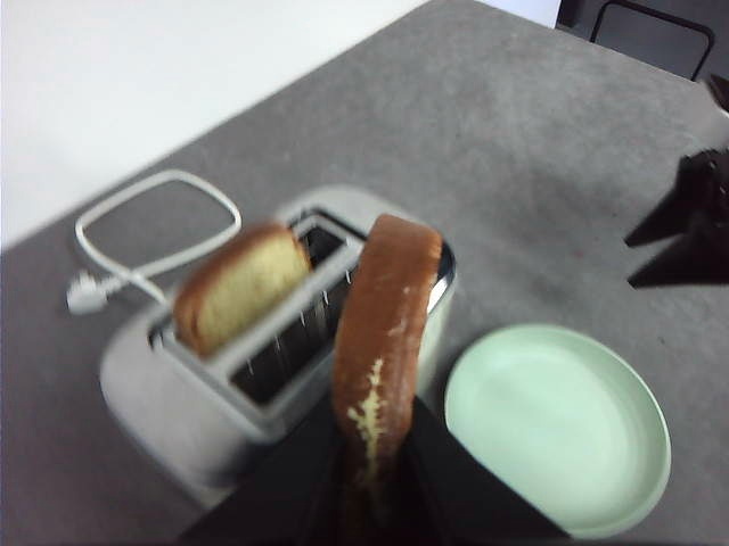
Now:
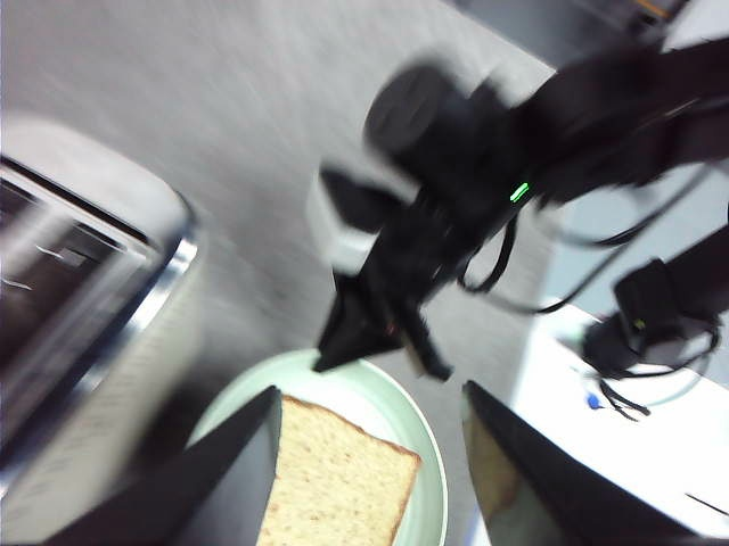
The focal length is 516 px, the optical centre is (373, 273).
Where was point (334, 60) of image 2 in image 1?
[561, 136]
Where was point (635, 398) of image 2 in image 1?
out of view
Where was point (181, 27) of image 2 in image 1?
[428, 120]
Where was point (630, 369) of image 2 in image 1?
out of view
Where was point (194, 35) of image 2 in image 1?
[438, 125]
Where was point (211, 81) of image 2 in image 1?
[451, 160]
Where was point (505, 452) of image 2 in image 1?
on the gripper
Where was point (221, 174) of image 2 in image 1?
[457, 235]
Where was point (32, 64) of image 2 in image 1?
[319, 154]
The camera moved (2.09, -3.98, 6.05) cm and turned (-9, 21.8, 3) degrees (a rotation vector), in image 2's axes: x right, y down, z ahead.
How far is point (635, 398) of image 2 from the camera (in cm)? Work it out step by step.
Match in image 1: out of view, so can't triangulate
Depth by eye ≈ 57.3 cm
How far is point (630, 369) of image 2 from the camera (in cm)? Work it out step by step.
Match in image 1: out of view, so can't triangulate
Depth by eye ≈ 56.4 cm
